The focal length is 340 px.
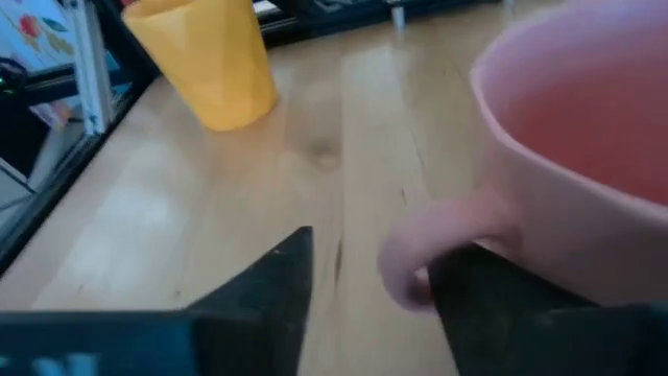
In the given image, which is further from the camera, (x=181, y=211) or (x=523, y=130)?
(x=181, y=211)

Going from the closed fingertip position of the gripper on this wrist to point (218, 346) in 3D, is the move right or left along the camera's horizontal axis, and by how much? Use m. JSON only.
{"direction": "left", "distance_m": 0.025}

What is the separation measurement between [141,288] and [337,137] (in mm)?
151

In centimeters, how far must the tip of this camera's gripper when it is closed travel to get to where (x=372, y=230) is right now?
6.9

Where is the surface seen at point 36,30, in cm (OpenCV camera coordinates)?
(-197.6, -103.6, 223.9)

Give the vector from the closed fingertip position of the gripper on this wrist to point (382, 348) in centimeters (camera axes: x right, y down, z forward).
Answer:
(0.8, 4.5, 2.6)

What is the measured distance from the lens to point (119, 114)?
1.170 feet

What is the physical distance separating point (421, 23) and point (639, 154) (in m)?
0.268

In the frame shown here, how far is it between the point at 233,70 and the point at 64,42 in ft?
9.733

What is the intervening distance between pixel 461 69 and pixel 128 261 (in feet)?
0.869

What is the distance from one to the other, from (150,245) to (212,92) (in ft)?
0.383

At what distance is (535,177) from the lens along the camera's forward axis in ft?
0.218

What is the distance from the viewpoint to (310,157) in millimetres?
231

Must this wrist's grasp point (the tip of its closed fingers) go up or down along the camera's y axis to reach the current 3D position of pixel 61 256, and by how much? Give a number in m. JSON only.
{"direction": "down", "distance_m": 0.027}

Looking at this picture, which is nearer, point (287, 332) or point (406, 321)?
point (287, 332)

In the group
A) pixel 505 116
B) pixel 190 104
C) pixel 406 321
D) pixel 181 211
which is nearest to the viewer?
pixel 505 116

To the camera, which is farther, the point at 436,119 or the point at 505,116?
the point at 436,119

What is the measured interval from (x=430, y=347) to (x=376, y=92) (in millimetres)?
192

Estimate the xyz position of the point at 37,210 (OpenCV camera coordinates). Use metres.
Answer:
(-0.231, 0.018, 0.262)

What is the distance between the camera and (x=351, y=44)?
13.29 inches

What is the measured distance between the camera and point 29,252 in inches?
9.18

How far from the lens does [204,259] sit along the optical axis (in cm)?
19.0

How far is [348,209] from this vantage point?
0.191 metres

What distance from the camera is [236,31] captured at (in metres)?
0.232

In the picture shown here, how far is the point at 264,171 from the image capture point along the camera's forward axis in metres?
0.232

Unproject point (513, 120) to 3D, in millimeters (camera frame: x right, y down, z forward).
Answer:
(54, -20, 103)

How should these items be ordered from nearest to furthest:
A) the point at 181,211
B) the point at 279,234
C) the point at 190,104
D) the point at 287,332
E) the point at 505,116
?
1. the point at 287,332
2. the point at 505,116
3. the point at 279,234
4. the point at 181,211
5. the point at 190,104
